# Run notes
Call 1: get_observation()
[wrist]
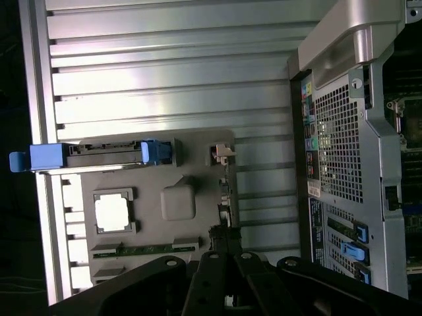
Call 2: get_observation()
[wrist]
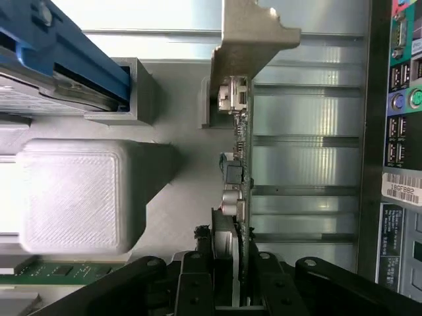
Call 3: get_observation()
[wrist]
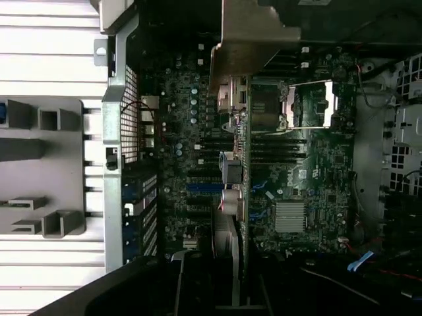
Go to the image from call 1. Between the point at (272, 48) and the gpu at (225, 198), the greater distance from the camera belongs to the point at (272, 48).
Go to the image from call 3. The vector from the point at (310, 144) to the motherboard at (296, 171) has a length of 1.8 inches.
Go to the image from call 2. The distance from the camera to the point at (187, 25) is 7.8 inches.
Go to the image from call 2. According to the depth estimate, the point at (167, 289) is 3.8 inches from the camera.
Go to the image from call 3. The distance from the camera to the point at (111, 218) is 9.0 inches.
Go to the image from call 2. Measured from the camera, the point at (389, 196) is 7.2 inches away.
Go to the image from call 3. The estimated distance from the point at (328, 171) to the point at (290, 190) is 2.4 inches.
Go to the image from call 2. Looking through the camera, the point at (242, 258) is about 4.5 inches away.
